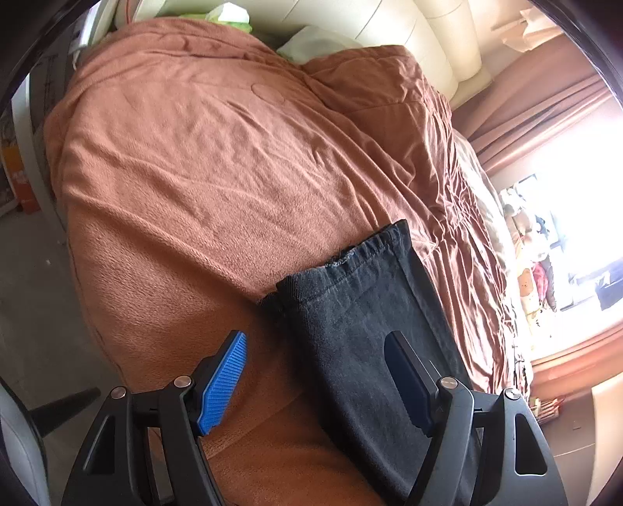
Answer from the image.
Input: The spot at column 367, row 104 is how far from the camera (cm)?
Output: About 33.9 centimeters.
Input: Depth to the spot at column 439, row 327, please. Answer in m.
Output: About 0.274 meters.
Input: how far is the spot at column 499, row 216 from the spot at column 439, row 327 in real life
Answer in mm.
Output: About 1111 millimeters.
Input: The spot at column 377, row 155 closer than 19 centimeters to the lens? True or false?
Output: False.
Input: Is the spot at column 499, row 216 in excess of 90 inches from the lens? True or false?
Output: False.
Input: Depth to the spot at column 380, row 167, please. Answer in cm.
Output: About 36.0 centimeters.
